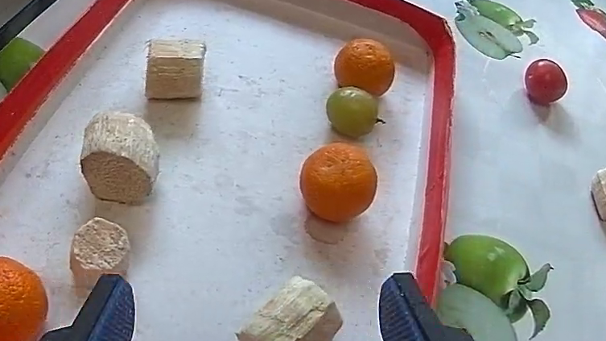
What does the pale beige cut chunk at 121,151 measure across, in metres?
Roughly 0.034m.
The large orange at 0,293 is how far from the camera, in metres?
It's about 0.157m away.
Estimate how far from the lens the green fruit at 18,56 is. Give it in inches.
Estimated at 9.9in.
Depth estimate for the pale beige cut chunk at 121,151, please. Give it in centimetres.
20.3cm.
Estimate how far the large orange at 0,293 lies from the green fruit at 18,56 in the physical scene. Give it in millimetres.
roughly 147mm
